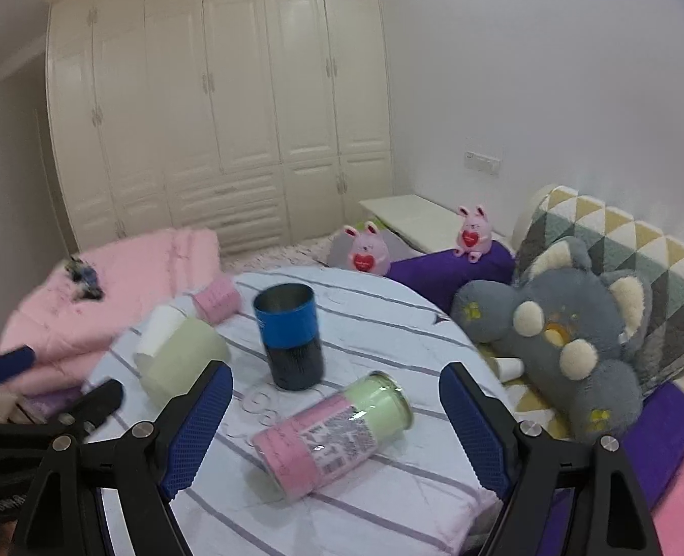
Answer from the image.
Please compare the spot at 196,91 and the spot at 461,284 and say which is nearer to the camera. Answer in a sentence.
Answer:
The spot at 461,284 is closer.
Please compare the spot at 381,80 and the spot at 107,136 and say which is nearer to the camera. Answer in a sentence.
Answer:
The spot at 107,136 is closer.
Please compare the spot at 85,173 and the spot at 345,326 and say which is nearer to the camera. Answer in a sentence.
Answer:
The spot at 345,326 is closer.
